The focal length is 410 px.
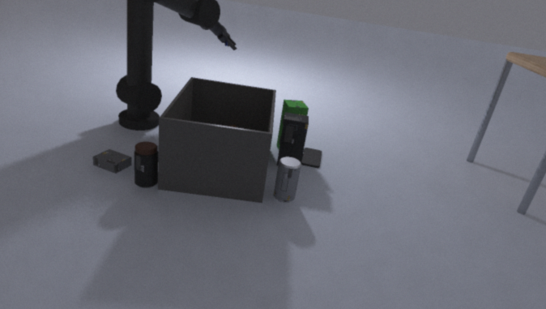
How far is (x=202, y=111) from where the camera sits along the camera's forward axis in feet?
4.871

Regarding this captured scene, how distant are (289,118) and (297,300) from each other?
649mm

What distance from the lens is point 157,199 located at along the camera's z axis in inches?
44.48

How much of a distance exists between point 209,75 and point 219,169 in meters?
1.219

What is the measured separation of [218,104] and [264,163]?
1.424 ft

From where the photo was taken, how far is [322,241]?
106.1 centimetres

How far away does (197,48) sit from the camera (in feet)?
9.117

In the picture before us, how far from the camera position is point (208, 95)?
4.782 ft

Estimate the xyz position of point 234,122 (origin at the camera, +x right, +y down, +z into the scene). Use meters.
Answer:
(-0.141, -0.119, 1.499)

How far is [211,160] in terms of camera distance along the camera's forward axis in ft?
3.710

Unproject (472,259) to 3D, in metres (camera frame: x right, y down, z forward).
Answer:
(0.541, 0.284, 1.077)

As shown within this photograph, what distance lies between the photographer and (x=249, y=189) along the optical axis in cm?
116.7

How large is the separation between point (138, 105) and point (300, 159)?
0.599 meters

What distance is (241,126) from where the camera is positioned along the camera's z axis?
1.506m

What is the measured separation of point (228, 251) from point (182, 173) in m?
0.290

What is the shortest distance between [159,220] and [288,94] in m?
1.264

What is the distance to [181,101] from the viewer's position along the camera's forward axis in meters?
1.284

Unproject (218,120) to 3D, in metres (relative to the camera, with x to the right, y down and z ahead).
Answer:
(-0.200, -0.124, 1.498)
